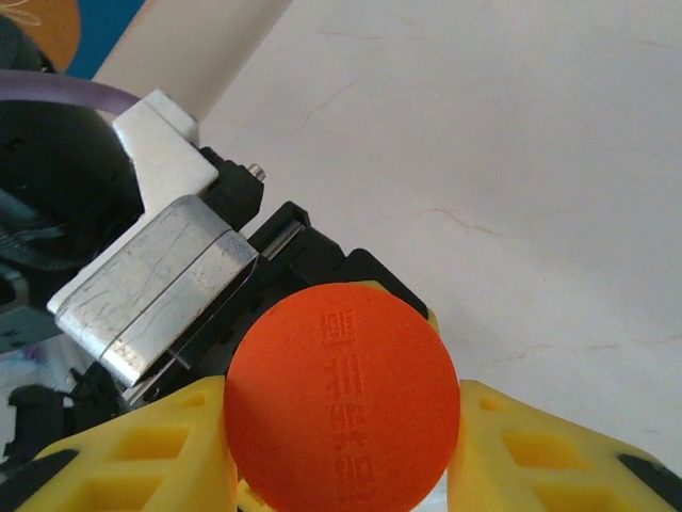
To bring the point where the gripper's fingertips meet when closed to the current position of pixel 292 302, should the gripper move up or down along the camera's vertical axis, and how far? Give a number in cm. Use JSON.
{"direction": "up", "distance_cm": 2.4}

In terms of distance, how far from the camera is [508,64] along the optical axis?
0.424 meters

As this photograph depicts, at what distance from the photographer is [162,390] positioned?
0.494 ft

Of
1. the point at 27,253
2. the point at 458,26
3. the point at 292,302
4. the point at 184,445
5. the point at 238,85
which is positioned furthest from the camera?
the point at 238,85

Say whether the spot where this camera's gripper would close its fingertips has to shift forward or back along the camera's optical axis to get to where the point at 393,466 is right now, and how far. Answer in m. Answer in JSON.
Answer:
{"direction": "back", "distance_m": 0.018}

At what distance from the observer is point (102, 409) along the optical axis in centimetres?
53.0

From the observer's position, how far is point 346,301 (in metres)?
0.086

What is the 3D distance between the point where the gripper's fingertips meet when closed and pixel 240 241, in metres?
0.046

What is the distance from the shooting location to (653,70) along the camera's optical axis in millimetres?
357

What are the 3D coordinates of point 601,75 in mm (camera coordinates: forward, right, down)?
(377, 239, -164)

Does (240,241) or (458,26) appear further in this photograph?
(458,26)

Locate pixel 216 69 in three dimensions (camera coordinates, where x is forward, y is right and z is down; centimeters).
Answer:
(68.1, -20.0, -30.4)

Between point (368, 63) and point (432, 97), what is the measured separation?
0.358ft

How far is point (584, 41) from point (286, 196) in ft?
1.142

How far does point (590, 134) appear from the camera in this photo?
36.7cm

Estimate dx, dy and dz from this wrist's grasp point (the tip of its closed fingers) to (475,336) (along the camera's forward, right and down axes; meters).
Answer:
(0.271, 0.118, 0.037)

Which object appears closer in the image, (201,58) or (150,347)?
(150,347)

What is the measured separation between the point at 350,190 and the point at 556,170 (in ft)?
0.685

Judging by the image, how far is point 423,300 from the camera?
0.397 meters

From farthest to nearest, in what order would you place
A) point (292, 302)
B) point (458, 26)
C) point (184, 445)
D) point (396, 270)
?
point (458, 26)
point (396, 270)
point (292, 302)
point (184, 445)

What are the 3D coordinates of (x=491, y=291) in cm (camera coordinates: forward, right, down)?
(37.0, 13.5, 3.2)

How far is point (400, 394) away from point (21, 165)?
14.3 centimetres

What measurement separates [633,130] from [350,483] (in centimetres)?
39.9

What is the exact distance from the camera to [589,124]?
370 millimetres

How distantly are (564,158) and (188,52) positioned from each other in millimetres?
555

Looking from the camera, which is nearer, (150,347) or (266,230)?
(150,347)

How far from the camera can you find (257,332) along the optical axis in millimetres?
85
